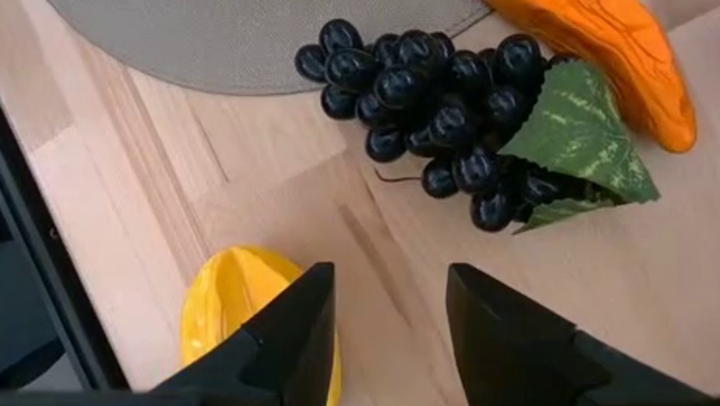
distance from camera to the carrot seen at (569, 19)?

Approx. 0.191 meters.

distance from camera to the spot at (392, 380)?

Approx. 0.255 meters.

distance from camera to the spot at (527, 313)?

Approx. 0.080 meters.

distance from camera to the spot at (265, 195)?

Approx. 0.261 meters.

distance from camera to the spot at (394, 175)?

Approx. 0.242 meters.

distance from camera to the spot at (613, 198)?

Approx. 0.178 meters.

